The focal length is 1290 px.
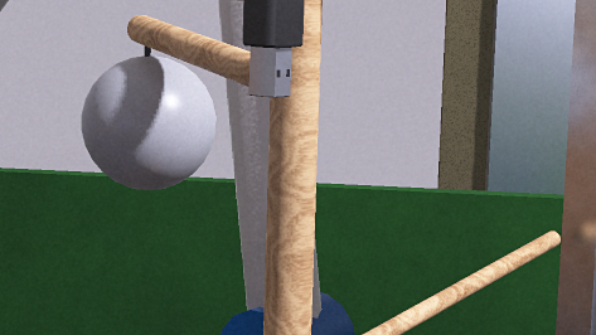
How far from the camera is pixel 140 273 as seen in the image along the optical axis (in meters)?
1.119

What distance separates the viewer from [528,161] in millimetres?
1997

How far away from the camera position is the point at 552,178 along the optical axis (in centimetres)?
199.7

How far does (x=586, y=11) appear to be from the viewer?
1.869ft

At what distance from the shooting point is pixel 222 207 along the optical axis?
1103mm
